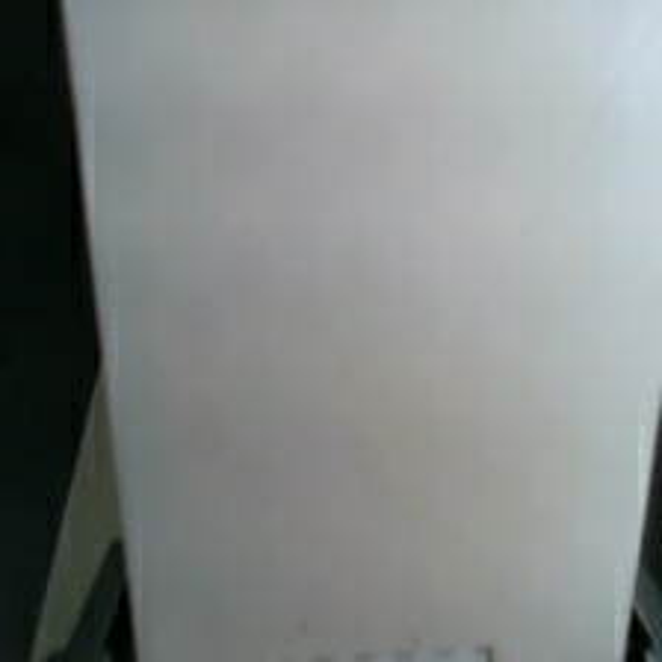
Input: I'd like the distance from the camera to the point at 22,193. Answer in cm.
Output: 18.7
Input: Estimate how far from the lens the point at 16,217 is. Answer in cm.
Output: 18.8
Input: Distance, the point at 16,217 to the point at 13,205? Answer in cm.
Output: 0.3
